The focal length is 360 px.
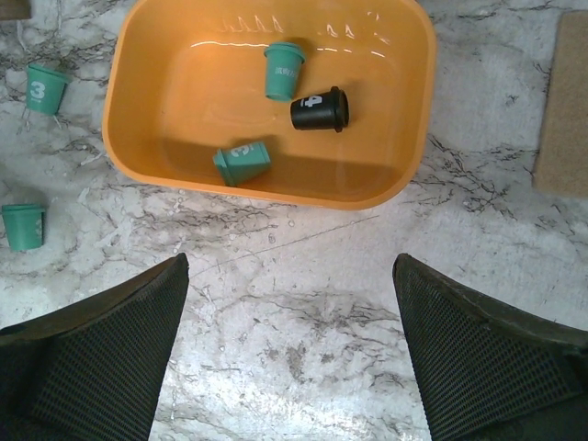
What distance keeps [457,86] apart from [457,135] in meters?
0.042

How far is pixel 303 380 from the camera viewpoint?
0.305m

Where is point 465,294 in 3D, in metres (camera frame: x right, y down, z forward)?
(0.047, 0.020, 0.099)

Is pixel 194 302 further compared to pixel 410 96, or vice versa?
pixel 194 302

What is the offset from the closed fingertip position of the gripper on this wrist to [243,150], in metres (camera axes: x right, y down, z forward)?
(-0.037, -0.078, 0.150)

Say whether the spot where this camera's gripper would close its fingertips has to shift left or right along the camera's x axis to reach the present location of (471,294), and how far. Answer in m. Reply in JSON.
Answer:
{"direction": "right", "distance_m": 0.054}

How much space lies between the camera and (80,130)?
1.187 feet

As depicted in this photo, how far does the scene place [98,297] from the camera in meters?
0.099

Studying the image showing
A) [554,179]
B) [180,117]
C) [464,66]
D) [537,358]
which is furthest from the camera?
[180,117]

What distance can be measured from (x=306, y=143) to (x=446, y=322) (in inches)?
9.60

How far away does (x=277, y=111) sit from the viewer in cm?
32.5

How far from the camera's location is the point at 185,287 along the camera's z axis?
14.8 cm

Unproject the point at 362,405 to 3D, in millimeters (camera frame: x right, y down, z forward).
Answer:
(55, 151, 296)

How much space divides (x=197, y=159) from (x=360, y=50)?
17.4cm

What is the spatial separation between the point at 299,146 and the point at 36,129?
27.9cm

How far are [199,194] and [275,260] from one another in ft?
0.308

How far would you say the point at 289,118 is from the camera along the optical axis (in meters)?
0.322

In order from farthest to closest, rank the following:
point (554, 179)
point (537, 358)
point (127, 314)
point (554, 179), point (127, 314), point (537, 358)

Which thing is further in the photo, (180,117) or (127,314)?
(180,117)

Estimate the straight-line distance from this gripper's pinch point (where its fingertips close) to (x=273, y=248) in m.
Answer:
0.171

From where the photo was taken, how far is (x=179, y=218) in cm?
33.6

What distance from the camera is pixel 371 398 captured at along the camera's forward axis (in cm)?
29.5

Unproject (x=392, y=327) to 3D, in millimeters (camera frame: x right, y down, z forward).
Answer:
(80, 87, 297)

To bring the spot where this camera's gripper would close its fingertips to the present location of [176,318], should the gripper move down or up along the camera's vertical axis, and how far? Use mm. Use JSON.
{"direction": "down", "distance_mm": 18}

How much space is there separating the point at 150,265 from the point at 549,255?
341 millimetres

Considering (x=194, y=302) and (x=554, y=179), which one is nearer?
(x=554, y=179)

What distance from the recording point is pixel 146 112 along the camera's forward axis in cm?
32.3
